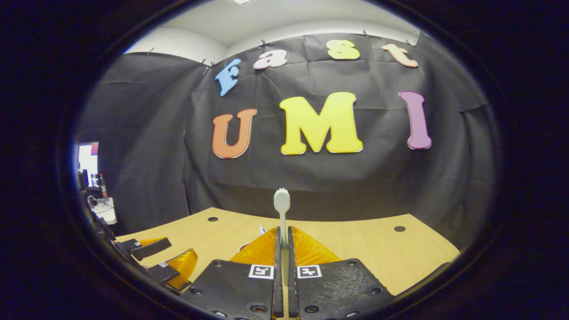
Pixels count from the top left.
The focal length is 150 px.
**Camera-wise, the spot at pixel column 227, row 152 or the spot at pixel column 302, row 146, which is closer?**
The spot at pixel column 302, row 146 is nearer the lens.

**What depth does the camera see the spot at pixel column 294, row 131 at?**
That's 64.1 cm.

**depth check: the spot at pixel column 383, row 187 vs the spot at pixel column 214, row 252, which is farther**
I think the spot at pixel column 383, row 187.

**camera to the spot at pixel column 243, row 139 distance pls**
Roughly 73.4 cm from the viewpoint.

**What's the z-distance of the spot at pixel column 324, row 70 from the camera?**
Estimated at 60.1 cm.

